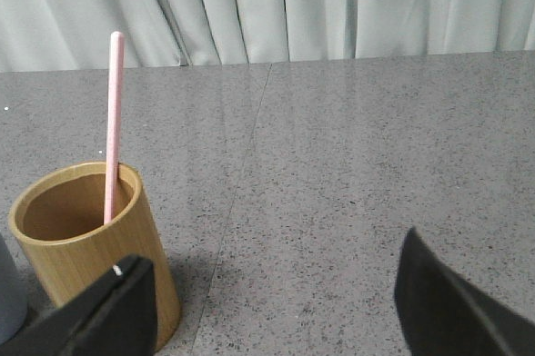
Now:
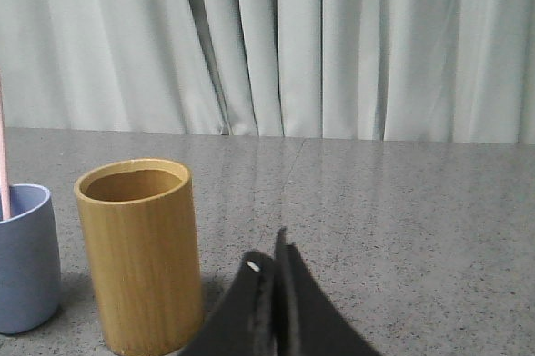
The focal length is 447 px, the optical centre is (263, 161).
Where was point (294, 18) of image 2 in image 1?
out of view
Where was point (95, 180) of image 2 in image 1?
[33, 200]
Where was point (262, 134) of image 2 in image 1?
[224, 62]
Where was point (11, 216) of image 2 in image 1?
out of view
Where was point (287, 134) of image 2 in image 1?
[252, 60]
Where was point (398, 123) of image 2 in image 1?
[370, 39]
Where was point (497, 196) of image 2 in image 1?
[474, 123]
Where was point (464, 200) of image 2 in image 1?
[440, 131]
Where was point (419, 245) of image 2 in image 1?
[396, 195]
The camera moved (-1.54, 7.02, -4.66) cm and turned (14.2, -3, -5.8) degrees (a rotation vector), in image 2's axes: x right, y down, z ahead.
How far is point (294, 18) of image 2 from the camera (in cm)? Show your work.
Same point in image 1: out of view, so can't triangulate
Depth by eye ≈ 75.1 cm
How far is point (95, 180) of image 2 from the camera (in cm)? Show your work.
Same point in image 1: (33, 200)
Lens distortion: small
With the camera's turn undone = (33, 200) rotated by (-14.2, 3, 5.8) degrees = (43, 290)
Parallax in y = 290 - 180 = 110 px
Pixels from centre = 290 - 161 = 129 px
Depth = (focal length × move down - pixels from centre × move ahead) / parallax = (447 × 7.02 - 129 × (-4.66)) / 110 = (3137.94 - (-601.14)) / 110 = 3739.08 / 110 = 34.0 cm
